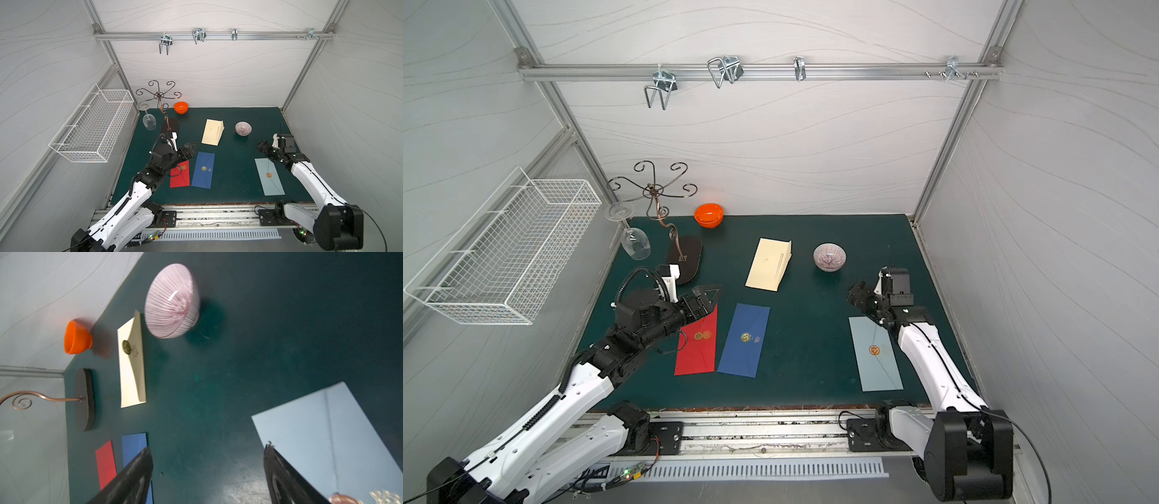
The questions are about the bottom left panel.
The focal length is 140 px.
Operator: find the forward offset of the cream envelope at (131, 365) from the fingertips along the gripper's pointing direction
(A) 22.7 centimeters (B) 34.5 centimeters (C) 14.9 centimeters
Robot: (A)
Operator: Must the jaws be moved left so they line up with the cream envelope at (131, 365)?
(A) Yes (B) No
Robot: (A)
